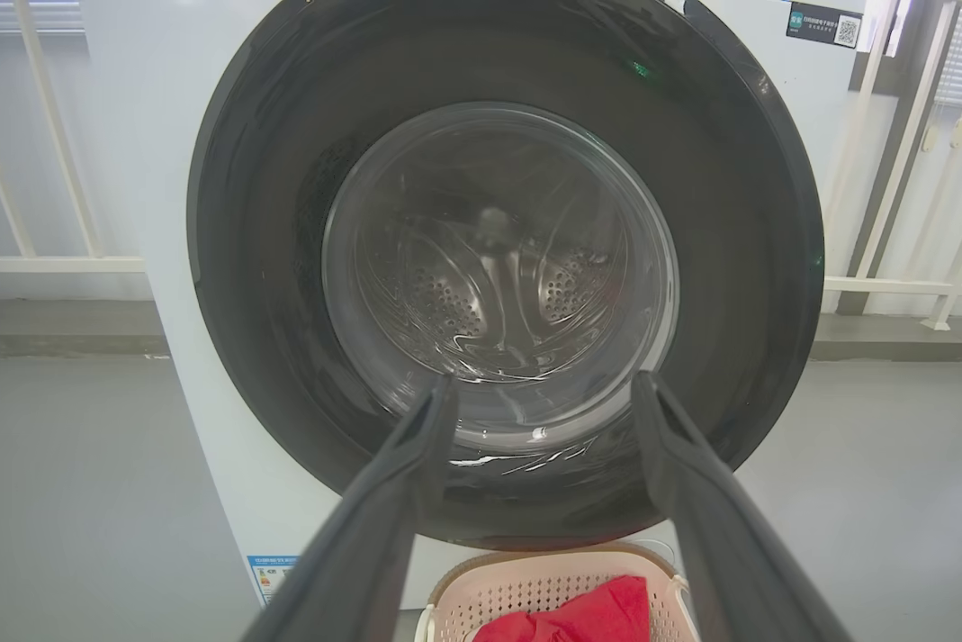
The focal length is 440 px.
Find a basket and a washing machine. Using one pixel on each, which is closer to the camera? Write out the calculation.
Basket: at (498, 583), depth: about 50.7 cm
Washing machine: at (478, 190), depth: about 38.5 cm
Compare the depths: 38.5 < 50.7
Closer to the camera: washing machine
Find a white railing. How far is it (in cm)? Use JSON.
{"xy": [910, 282], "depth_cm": 146.4}
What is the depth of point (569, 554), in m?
0.513
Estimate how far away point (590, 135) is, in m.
0.342
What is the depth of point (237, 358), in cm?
37.1
